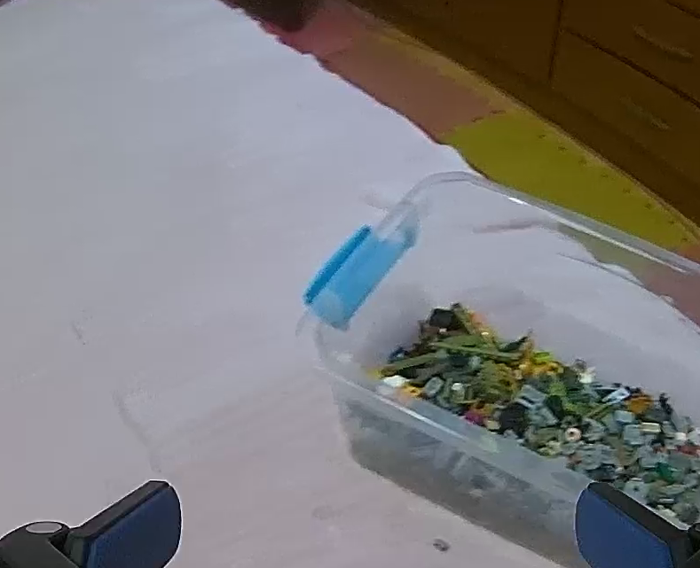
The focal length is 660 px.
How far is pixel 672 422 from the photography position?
426mm

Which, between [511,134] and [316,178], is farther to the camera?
[511,134]

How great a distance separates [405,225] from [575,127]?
3.710ft

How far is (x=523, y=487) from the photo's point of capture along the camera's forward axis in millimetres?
346

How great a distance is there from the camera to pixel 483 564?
15.09 inches

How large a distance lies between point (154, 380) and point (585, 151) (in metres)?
1.199

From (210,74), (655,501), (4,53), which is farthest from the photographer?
(4,53)

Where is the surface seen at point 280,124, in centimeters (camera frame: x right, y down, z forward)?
(-7.9, -18.1, 73.9)

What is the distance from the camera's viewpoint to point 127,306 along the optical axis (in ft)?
1.814

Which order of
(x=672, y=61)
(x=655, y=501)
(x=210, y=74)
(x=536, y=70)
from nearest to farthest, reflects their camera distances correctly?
1. (x=655, y=501)
2. (x=210, y=74)
3. (x=672, y=61)
4. (x=536, y=70)

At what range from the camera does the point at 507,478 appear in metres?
0.353

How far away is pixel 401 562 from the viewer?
1.275 feet

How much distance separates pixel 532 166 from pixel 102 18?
913mm

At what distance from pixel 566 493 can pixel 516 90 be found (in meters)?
1.391

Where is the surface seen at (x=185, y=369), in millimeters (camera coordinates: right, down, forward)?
(-127, 64, 501)

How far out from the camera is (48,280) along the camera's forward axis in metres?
0.585

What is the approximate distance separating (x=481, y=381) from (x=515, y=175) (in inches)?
39.40

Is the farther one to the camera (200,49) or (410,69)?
(410,69)

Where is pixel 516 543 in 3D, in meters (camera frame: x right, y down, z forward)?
(0.105, 0.164, 0.390)

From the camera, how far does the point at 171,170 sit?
68.9 cm

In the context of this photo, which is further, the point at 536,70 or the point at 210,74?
the point at 536,70

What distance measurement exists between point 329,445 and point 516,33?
1259mm

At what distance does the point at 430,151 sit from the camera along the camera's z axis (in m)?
0.691
